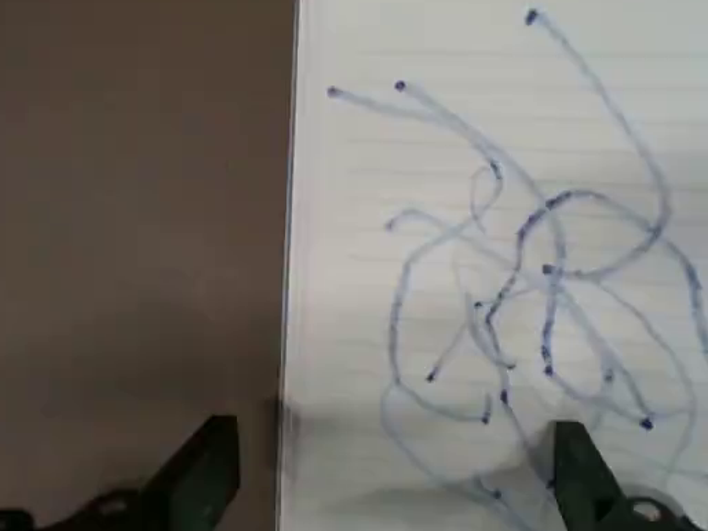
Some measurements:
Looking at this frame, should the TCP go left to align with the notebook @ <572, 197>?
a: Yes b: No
b
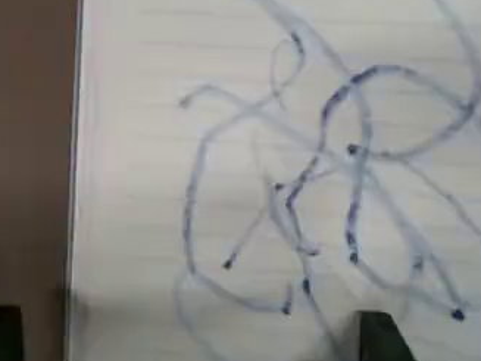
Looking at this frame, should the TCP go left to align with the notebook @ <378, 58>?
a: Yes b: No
b
